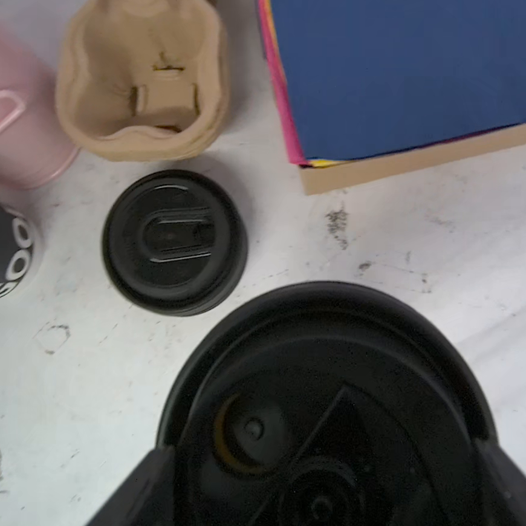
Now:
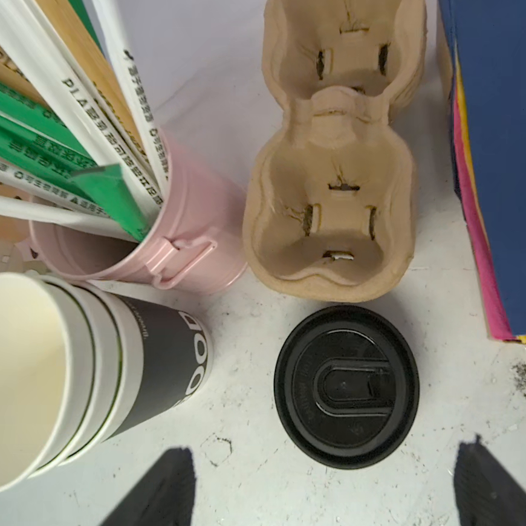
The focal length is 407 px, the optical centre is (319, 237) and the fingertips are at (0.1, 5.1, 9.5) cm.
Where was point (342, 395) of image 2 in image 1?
[168, 244]
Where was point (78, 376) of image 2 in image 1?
out of view
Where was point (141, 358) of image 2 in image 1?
out of view
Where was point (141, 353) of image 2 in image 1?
out of view
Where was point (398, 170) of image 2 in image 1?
[208, 33]
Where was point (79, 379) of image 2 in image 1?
out of view
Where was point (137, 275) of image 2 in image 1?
out of view
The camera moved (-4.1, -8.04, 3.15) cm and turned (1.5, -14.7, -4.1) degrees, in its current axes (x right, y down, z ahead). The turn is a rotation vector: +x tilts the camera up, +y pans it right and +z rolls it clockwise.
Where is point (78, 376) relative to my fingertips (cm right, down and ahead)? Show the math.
Match in image 1: out of view, so can't triangulate
Depth by eye ≈ 17.6 cm
Right of the camera ≈ -10.4 cm
Down from the camera ≈ 5.6 cm
From the fingertips = (right, down, depth) - fingertips = (-10.4, 5.6, 17.6) - (0.1, 5.1, 9.5) = (-10.5, 0.5, 8.1) cm
Between the fingers? no
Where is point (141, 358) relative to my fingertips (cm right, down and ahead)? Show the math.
Match in image 1: out of view, so can't triangulate
Depth by eye ≈ 21.7 cm
Right of the camera ≈ -9.5 cm
Down from the camera ≈ 6.0 cm
From the fingertips = (right, down, depth) - fingertips = (-9.5, 6.0, 21.7) - (0.1, 5.1, 9.5) = (-9.6, 0.9, 12.2) cm
Between the fingers? no
